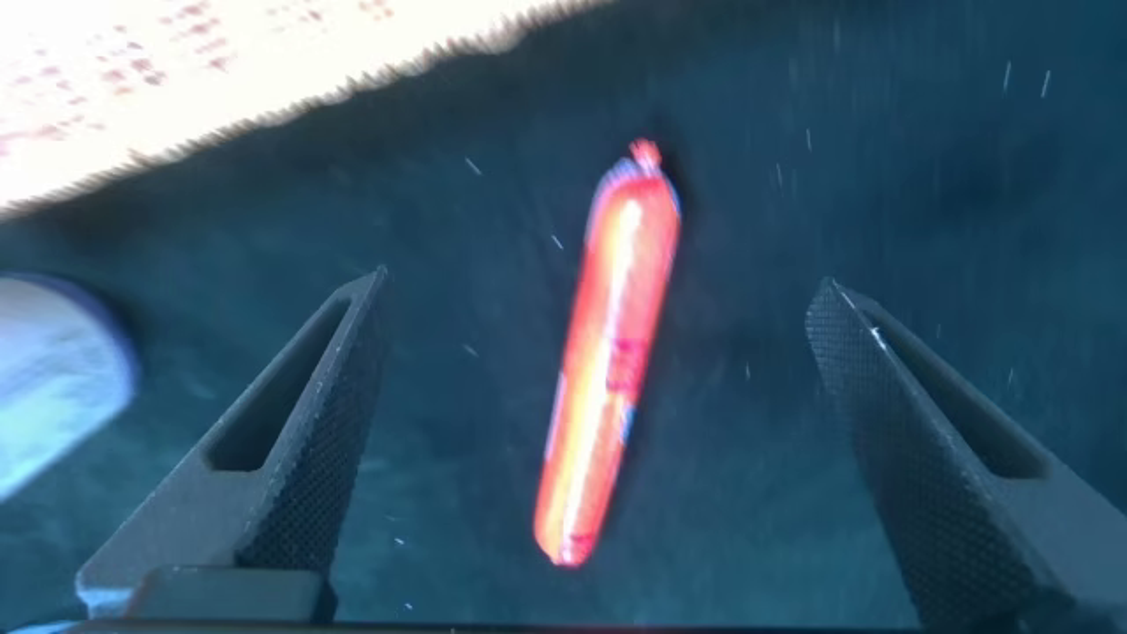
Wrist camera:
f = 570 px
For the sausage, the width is 2.9 centimeters.
